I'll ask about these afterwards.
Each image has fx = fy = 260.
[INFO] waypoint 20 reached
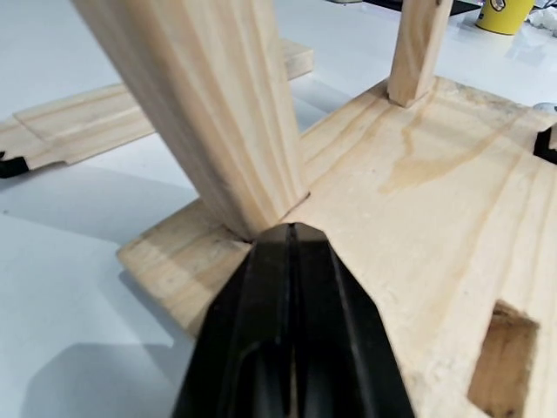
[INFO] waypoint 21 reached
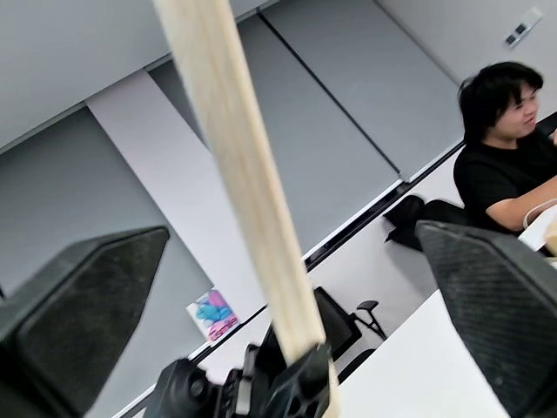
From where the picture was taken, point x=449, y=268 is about 7.7 centimetres away.
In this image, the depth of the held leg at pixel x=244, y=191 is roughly 10.3 centimetres.
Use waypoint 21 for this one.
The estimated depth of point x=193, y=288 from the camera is 164.2 centimetres.
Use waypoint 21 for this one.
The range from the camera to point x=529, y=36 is 166.5 centimetres.
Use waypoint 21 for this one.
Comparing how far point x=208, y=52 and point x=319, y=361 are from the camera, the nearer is point x=208, y=52.
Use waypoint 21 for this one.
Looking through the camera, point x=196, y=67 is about 9.3 centimetres away.
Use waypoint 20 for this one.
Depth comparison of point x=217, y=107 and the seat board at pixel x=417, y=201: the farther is the seat board at pixel x=417, y=201.
